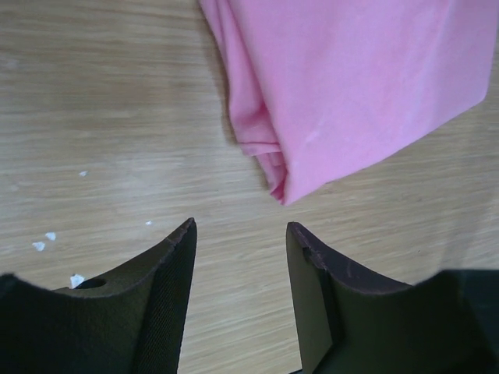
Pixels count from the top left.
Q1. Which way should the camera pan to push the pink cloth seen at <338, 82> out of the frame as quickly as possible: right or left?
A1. Left.

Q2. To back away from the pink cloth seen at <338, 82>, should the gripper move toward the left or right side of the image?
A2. Left.

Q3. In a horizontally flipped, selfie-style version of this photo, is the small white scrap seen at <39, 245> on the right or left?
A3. Right.

